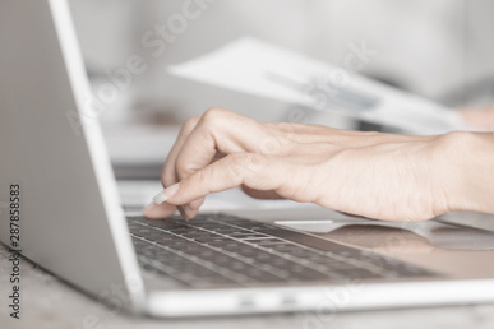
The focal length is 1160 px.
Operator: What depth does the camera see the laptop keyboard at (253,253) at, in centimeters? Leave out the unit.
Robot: 49.1
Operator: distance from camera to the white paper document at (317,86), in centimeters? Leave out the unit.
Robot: 81.5
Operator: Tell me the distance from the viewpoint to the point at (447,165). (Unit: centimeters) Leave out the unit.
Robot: 58.9
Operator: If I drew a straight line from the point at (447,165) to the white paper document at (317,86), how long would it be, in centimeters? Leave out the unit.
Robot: 24.0
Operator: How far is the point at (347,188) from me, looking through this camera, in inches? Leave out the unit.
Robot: 23.3
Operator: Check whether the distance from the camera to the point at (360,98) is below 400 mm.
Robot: no
